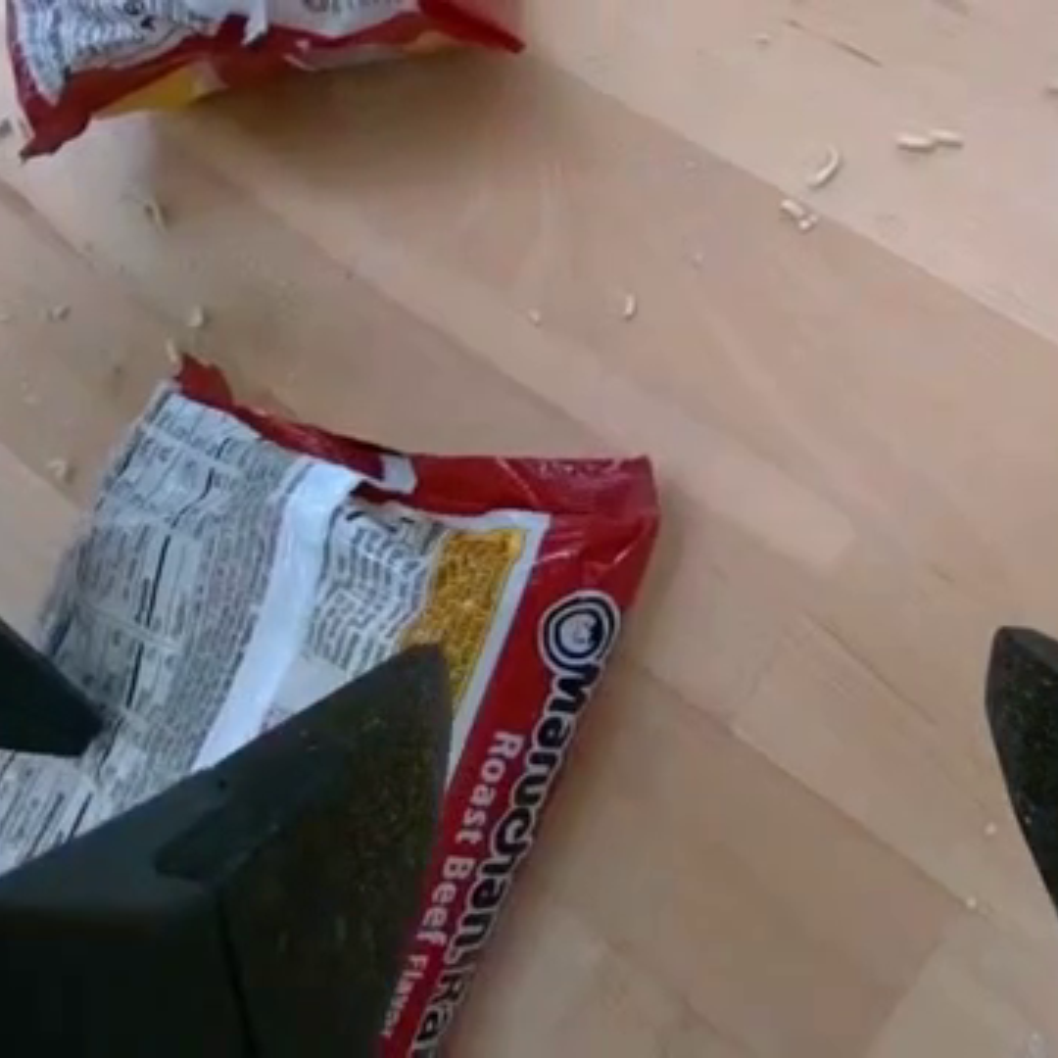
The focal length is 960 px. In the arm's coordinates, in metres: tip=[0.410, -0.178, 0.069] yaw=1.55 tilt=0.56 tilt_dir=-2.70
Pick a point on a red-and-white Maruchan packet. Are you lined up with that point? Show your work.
Red-and-white Maruchan packet: at (113, 57)
Spot straight below the gripper: (791, 684)
Gap right in the picture: about -0.132 m
Gap up in the picture: about 0.127 m
Picture right, in the arm's axes = (cos(yaw), sin(yaw)) = (cos(1.55), sin(1.55)) = (0.021, 1.000)
Picture up, in the arm's axes = (-sin(yaw), cos(yaw)) = (-1.000, 0.021)
Move = gap right * picture right + gap up * picture up = -0.132 * (0.021, 1.000) + 0.127 * (-1.000, 0.021) = (-0.130, -0.129) m
Target = tip + move = (0.410, -0.178) + (-0.130, -0.129) = (0.280, -0.307) m
Distance to move = sqrt((-0.130)^2 + (-0.129)^2) = 0.183 m
Lined up (within 0.02 m)? 0.183 >= 0.02, so no
